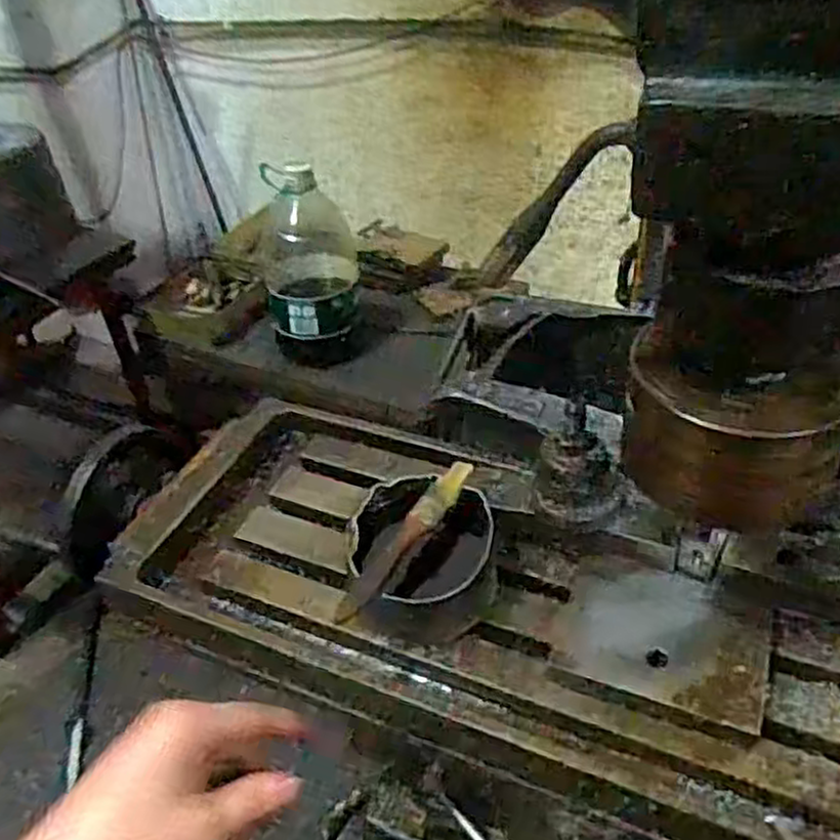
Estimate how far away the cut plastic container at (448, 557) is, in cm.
55.5
